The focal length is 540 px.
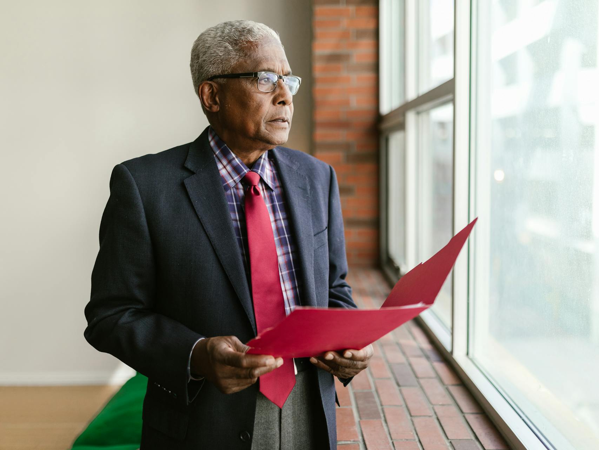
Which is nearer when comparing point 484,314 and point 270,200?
point 270,200

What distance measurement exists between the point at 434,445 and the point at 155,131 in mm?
3645

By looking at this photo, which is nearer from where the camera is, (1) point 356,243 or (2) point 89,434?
(2) point 89,434

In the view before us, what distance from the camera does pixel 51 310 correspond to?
458 centimetres

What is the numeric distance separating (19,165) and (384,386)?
3.65m

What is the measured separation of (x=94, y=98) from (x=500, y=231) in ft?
12.1

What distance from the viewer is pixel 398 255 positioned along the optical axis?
173 inches

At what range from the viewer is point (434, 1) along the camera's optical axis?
123 inches

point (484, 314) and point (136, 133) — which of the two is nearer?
point (484, 314)

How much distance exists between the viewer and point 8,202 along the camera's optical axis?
14.9 ft

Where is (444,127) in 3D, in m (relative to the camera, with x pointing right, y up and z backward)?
(0.79, 0.53, -2.93)

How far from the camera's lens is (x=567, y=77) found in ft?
4.79

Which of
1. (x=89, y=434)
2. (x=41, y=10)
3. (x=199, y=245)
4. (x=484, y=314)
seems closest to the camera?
(x=199, y=245)

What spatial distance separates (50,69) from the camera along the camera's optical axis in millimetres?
4535

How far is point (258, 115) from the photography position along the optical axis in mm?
1257

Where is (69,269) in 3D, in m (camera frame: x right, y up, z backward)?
(-1.91, -0.37, -4.57)

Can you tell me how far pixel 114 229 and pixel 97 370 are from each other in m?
3.79

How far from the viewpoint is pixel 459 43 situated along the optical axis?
223cm

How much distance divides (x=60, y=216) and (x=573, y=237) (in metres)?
4.12

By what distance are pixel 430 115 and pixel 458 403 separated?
183 cm

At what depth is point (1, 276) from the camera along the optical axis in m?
4.57

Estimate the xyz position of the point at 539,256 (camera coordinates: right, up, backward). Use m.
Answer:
(0.76, -0.10, -1.69)

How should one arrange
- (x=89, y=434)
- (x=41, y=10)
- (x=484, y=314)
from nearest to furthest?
(x=484, y=314) → (x=89, y=434) → (x=41, y=10)
